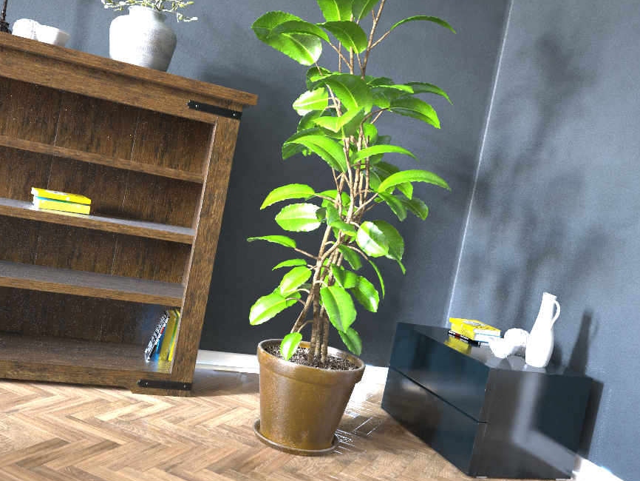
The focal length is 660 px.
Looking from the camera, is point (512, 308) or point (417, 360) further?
point (512, 308)

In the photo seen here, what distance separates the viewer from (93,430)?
2021 mm

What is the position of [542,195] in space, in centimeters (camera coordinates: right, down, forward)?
(97, -20, 289)

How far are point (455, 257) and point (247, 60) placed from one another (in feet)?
4.69

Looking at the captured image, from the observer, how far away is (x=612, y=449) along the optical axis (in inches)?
92.6

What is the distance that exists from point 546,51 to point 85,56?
202 centimetres

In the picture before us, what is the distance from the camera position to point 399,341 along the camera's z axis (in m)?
2.77

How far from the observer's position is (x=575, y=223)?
268 cm

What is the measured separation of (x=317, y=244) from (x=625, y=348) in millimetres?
1365

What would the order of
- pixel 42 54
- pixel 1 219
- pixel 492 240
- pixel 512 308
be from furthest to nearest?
pixel 492 240 > pixel 512 308 > pixel 1 219 > pixel 42 54

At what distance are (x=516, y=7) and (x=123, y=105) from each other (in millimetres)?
1976

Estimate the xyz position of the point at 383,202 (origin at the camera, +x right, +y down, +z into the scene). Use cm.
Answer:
(31, -18, 318)

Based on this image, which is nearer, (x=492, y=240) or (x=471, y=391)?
(x=471, y=391)

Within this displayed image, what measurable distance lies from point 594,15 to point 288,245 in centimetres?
171

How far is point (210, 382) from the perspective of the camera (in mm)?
2736

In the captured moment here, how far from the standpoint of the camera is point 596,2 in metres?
2.77

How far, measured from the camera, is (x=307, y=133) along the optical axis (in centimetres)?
227

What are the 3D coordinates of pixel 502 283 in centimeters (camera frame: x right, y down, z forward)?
(84, 20, 304)

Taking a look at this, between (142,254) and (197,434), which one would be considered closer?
(197,434)

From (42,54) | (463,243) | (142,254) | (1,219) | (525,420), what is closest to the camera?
(42,54)

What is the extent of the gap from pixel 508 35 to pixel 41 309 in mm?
2532

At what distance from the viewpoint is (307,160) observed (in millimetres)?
3012

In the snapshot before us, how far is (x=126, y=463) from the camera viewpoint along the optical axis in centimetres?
184
